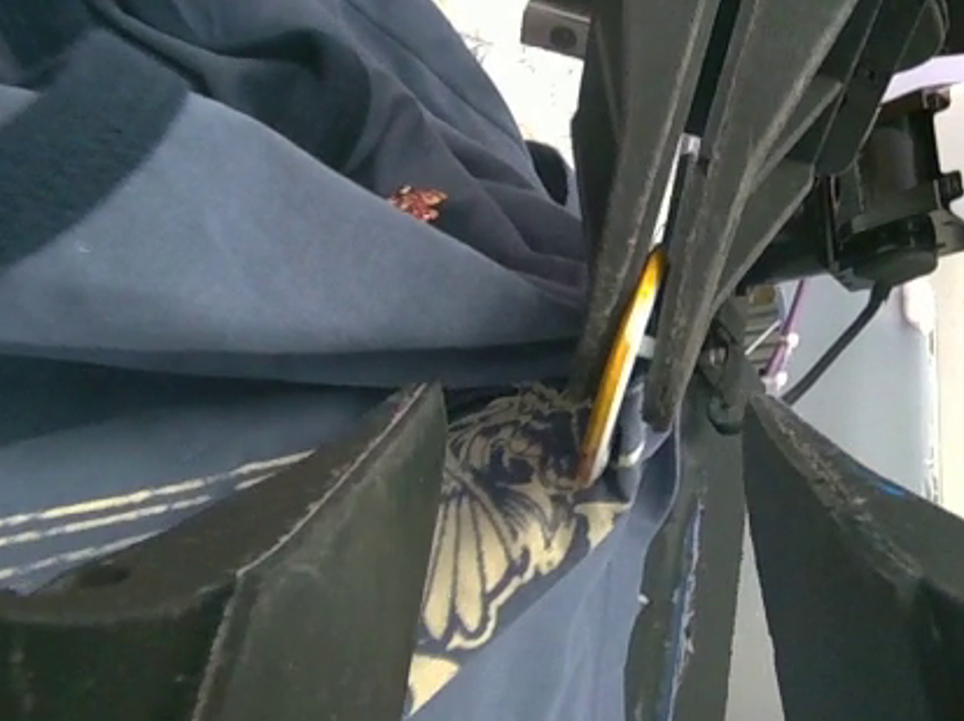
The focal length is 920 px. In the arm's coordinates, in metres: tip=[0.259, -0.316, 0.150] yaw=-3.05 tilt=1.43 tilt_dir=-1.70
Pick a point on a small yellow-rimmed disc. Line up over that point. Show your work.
Small yellow-rimmed disc: pixel (640, 311)
Where the gripper would land: (589, 408)
Offset right in the picture ~ -0.008 m, ignoring height (the point only appears right of the landing spot because of the viewpoint)
Offset up in the picture ~ 0.011 m
Picture right, in the arm's axes = (cos(yaw), sin(yaw)) = (cos(-3.05), sin(-3.05)) = (-0.996, -0.091)
Picture up, in the arm's axes = (-sin(yaw), cos(yaw)) = (0.091, -0.996)
Move = offset right * picture right + offset up * picture up = -0.008 * (-0.996, -0.091) + 0.011 * (0.091, -0.996) = (0.009, -0.010) m
New position = tip + move = (0.259, -0.316) + (0.009, -0.010) = (0.268, -0.326) m
Distance to move = sqrt(0.009**2 + (-0.010)**2) = 0.013 m
Already lined up (within 0.02 m)? 0.013 < 0.02, so yes
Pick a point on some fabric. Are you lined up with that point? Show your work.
Fabric: pixel (339, 229)
Where the gripper would land: (589, 408)
Offset right in the picture ~ -0.026 m
Offset up in the picture ~ 0.031 m
Picture right, in the arm's axes = (cos(yaw), sin(yaw)) = (cos(-3.05), sin(-3.05)) = (-0.996, -0.091)
Picture up, in the arm's axes = (-sin(yaw), cos(yaw)) = (0.091, -0.996)
Move = offset right * picture right + offset up * picture up = -0.026 * (-0.996, -0.091) + 0.031 * (0.091, -0.996) = (0.029, -0.029) m
New position = tip + move = (0.259, -0.316) + (0.029, -0.029) = (0.288, -0.345) m
Distance to move = sqrt(0.029**2 + (-0.029)**2) = 0.041 m
Lined up (within 0.02 m)? 0.041 >= 0.02, so no
